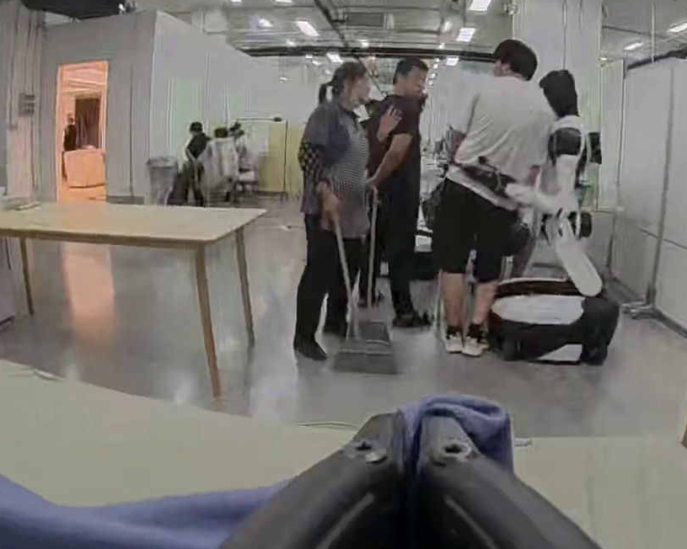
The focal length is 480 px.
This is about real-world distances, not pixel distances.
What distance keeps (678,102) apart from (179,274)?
4.097m

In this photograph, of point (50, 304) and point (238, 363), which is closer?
point (238, 363)

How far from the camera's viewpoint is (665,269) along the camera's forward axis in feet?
8.902

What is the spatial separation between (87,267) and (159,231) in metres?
2.719

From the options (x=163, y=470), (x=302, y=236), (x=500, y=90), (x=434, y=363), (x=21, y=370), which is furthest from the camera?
(x=302, y=236)

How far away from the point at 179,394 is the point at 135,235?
0.748 meters

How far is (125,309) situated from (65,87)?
18.883 feet

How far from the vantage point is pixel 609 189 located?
353.7 centimetres

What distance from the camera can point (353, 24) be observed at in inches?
301.46

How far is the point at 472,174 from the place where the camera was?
2207 mm

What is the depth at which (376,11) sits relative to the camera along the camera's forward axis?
7531mm

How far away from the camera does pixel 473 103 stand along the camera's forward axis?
2.169 meters

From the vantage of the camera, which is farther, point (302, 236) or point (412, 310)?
point (302, 236)

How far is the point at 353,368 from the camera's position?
2.390 meters

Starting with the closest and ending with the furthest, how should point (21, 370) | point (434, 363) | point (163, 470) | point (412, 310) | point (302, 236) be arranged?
point (163, 470), point (21, 370), point (434, 363), point (412, 310), point (302, 236)

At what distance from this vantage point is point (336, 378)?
229.5 cm

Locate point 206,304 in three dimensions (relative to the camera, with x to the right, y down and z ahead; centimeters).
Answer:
(-58.0, 13.3, 199.5)

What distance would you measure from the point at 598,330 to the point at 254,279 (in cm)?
268.9

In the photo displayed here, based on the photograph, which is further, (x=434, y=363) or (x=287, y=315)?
(x=287, y=315)

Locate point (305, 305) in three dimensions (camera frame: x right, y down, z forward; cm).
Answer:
(-19.9, 16.1, 249.3)

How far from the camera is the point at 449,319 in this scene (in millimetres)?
2540

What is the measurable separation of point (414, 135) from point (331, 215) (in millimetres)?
751

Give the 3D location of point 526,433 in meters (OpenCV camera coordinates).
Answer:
(0.711, 0.657, 1.770)
